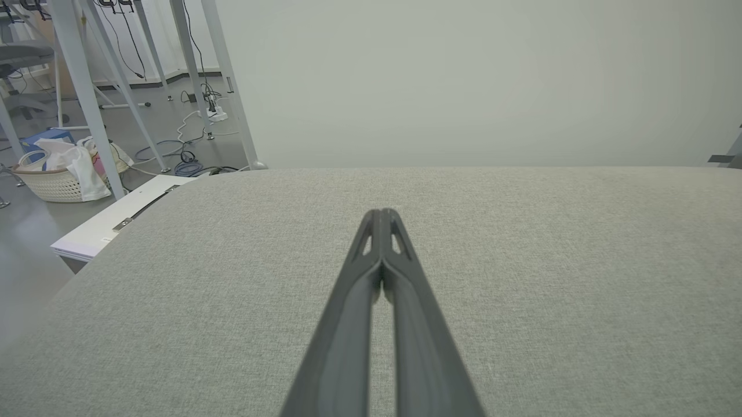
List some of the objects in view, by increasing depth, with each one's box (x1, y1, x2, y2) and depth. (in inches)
1. white plastic bag: [35, 138, 111, 202]; 38.6 in
2. white plastic bag: [77, 136, 134, 175]; 44.6 in

